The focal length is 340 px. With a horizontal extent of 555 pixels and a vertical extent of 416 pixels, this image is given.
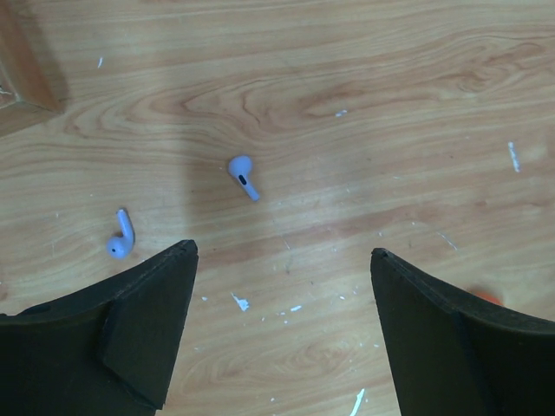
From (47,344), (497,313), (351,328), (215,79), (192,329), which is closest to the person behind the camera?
(47,344)

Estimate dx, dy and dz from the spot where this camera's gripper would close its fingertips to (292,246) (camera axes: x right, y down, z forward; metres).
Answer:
(0.008, 0.008, 0.107)

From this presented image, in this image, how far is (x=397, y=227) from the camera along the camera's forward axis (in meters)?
0.270

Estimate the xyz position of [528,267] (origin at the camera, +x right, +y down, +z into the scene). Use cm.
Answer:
(22.0, 5.0, 29.9)

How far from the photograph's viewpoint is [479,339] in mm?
65

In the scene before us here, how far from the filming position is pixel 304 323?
0.267 m

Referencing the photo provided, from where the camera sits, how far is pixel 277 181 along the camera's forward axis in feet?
0.813

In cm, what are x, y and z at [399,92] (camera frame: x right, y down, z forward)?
(8.8, -9.0, 25.5)

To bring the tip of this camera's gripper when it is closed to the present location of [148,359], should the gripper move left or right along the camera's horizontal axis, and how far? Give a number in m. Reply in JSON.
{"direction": "left", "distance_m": 0.039}

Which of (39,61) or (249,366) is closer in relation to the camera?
(39,61)

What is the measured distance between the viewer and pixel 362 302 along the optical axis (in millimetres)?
274

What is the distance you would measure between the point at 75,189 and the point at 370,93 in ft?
0.714

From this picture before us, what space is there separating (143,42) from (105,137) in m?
0.067

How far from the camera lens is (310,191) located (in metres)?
0.253

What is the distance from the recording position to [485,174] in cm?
27.8

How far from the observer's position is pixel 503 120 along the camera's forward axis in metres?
0.274

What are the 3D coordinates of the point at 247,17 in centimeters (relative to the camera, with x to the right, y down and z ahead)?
(-2.4, -13.1, 22.8)

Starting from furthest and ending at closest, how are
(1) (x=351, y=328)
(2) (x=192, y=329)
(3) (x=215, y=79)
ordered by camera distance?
(1) (x=351, y=328) > (2) (x=192, y=329) > (3) (x=215, y=79)

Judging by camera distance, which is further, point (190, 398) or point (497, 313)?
point (190, 398)

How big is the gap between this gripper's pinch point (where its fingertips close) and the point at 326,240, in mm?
117

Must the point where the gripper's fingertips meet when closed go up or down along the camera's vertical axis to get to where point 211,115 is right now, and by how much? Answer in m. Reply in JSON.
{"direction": "up", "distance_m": 0.084}

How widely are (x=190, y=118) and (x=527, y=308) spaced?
333 millimetres

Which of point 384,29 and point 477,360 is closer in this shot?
point 477,360

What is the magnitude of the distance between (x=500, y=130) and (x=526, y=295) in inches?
5.95

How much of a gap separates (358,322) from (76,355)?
0.242m

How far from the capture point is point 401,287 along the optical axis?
10.8 cm

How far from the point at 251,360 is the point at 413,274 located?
19.5 cm
